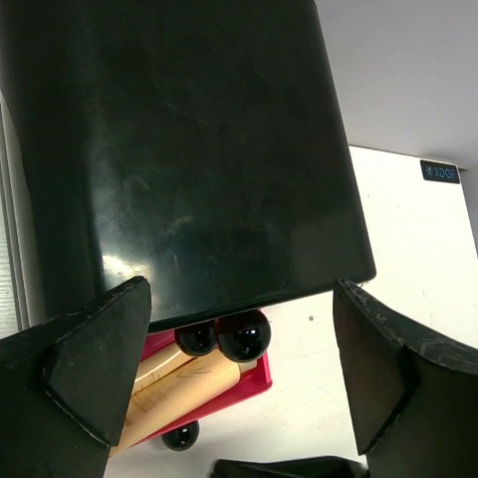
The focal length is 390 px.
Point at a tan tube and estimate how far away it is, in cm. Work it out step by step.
Location: (208, 375)
Endpoints: (164, 376), (185, 413)
Span in the image = √((185 - 164)² + (413 - 376)²) = 43 px
True span ≈ 3.2 cm
Depth = focal length × true span / span in the image = 390 × 3.2 / 43 = 29.0 cm
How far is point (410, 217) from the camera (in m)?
0.572
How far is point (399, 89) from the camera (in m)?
0.396
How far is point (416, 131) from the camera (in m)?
0.514
